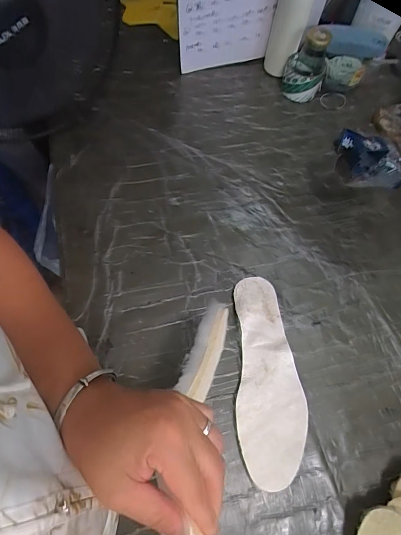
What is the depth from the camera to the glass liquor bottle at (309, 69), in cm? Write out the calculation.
Edge pixels: (315, 26), (296, 102)
Real size across the line of sight ≈ 16.3 cm
Size in pixels = √((315 - 296)² + (102 - 26)²) = 78 px
Focal length ≈ 340 px
Depth = focal length × real size / size in pixels = 340 × 16.3 / 78 = 71.1 cm
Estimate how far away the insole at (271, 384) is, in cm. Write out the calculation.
Edge pixels: (268, 281), (271, 492)
Real size across the line of sight ≈ 30.6 cm
Size in pixels = √((271 - 268)² + (492 - 281)²) = 211 px
Depth = focal length × real size / size in pixels = 340 × 30.6 / 211 = 49.3 cm
